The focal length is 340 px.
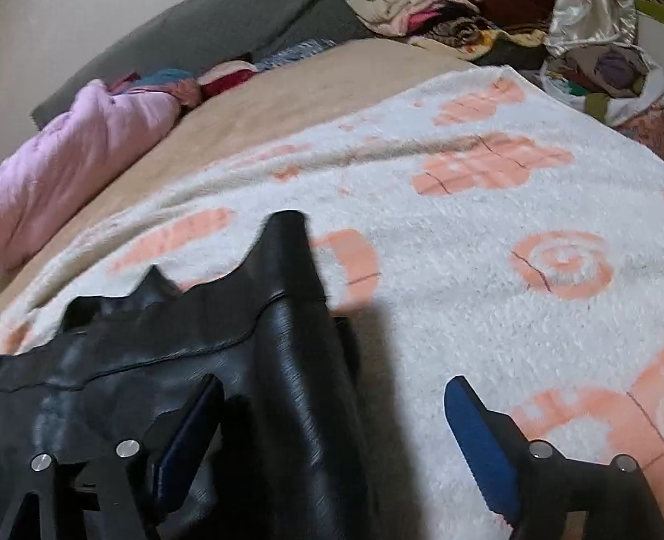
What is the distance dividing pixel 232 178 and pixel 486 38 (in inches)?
48.50

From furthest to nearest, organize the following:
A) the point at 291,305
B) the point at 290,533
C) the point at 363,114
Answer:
the point at 363,114, the point at 291,305, the point at 290,533

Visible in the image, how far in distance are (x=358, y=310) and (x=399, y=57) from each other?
32.13 inches

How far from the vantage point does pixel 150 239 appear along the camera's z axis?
0.36m

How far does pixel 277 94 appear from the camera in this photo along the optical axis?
2.592 feet

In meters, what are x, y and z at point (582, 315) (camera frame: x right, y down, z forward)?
(0.128, 0.020, 0.134)

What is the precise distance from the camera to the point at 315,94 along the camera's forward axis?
642 mm

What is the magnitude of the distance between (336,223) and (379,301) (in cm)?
9.0

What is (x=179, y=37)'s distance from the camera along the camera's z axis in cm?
136.1

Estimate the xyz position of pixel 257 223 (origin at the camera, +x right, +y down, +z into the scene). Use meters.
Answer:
(-0.067, -0.043, 0.297)

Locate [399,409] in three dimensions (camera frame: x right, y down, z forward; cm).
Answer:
(3.1, 6.2, 13.8)

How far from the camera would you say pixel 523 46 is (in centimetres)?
96.1

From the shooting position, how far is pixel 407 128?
35.0cm

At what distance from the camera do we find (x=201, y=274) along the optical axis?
267mm

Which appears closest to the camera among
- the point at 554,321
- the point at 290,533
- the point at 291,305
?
the point at 290,533

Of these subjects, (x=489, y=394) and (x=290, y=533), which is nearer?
(x=290, y=533)

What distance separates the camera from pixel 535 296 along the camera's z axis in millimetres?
153

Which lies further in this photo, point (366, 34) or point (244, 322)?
point (366, 34)

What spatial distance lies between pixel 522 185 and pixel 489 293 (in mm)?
111

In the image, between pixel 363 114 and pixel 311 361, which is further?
pixel 363 114

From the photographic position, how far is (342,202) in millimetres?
275

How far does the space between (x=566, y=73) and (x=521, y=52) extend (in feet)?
0.74

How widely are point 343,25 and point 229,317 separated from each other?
5.907 feet
